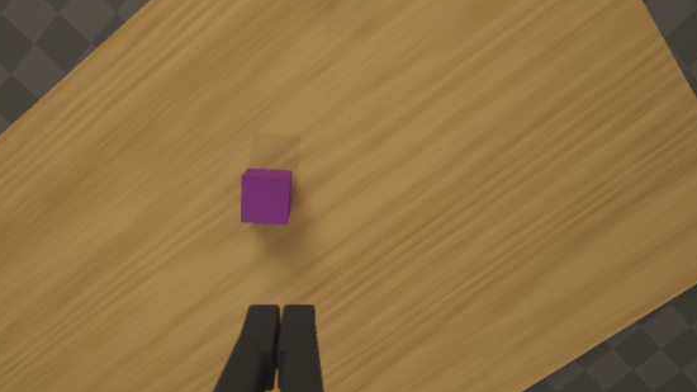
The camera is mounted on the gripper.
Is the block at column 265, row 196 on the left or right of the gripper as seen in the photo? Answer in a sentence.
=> Measured against the claw, the block at column 265, row 196 lies left.
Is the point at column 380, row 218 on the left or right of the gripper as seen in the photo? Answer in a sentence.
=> Measured against the claw, the point at column 380, row 218 lies right.
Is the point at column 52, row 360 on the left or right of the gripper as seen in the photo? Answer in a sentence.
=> Measured against the claw, the point at column 52, row 360 lies left.
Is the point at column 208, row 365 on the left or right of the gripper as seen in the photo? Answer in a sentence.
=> Measured against the claw, the point at column 208, row 365 lies left.
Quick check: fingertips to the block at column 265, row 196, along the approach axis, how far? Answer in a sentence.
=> Only counting the approach direction, the block at column 265, row 196 is forward of the fingertip plane by 3.5 in.
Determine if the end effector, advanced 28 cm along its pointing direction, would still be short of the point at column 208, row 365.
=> no
